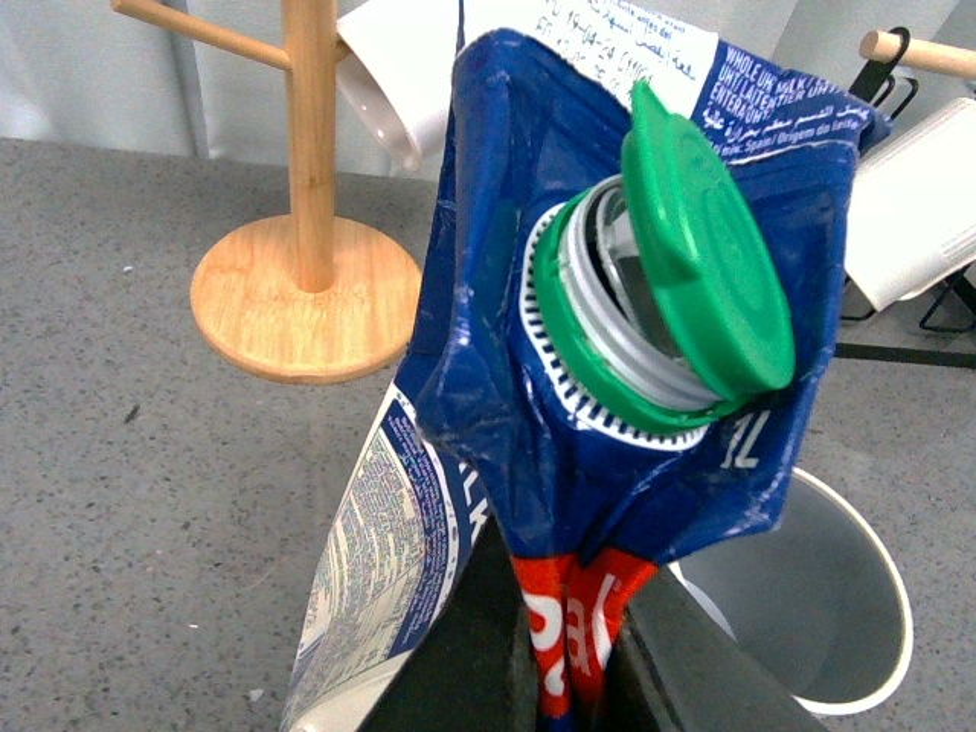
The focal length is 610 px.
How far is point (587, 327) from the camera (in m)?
0.06
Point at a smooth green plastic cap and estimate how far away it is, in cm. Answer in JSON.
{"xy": [709, 270], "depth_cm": 5.6}
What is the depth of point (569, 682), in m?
0.07
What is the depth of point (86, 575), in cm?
23.4
